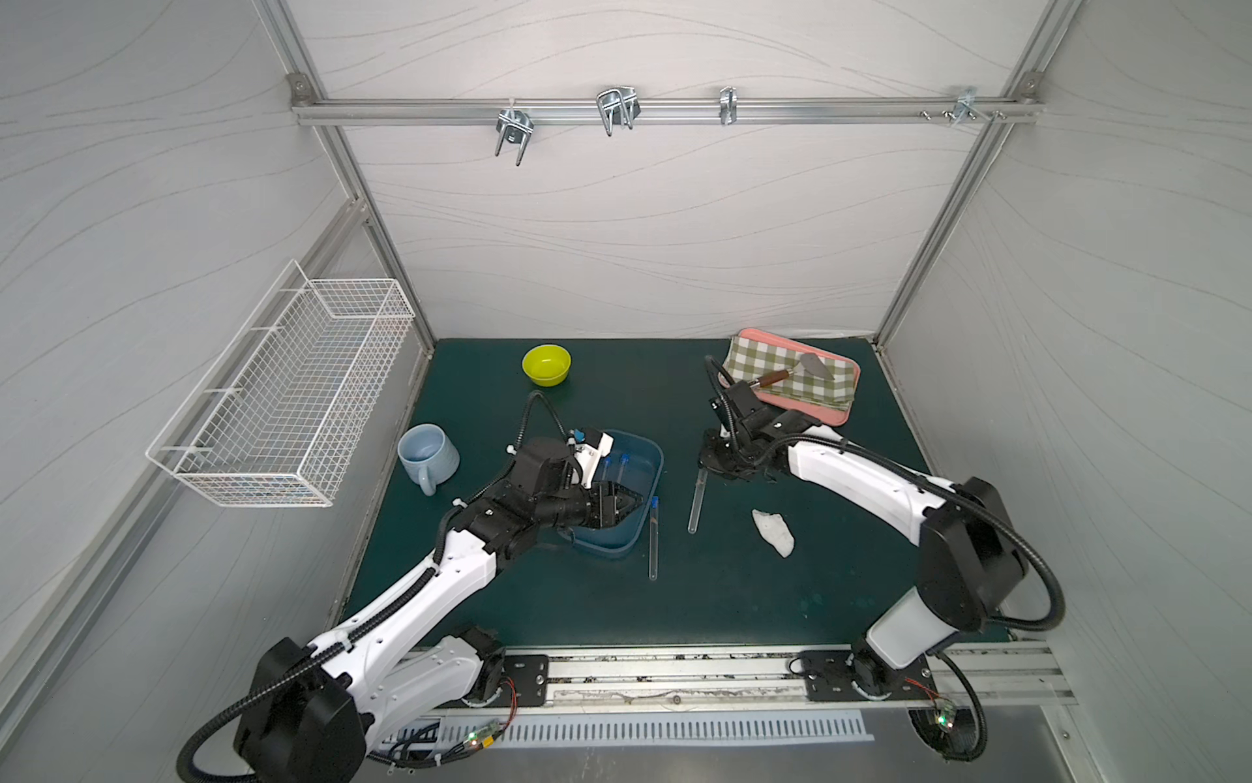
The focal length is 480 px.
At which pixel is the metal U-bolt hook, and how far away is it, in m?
(514, 125), 0.816 m
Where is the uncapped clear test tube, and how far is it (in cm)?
(655, 528), 90.9 cm
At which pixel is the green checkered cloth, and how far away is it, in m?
(758, 358), 1.199 m
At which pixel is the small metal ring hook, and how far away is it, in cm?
(729, 107), 79.5 cm
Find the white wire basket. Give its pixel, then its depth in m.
(277, 420), 0.691 m
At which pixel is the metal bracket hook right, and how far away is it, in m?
(965, 105), 0.781 m
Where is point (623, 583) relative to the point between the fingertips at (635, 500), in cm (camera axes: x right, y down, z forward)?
-2.2, 17.1, 9.4
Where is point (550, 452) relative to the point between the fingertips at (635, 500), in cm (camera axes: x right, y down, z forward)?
-11.0, -9.8, -14.4
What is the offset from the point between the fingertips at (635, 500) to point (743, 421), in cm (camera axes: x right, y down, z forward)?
15.4, -13.3, -8.5
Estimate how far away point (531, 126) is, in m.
0.81
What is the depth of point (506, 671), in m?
0.75
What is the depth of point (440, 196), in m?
0.97
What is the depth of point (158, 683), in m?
0.56
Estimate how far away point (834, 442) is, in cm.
59.2
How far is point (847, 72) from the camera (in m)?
0.80
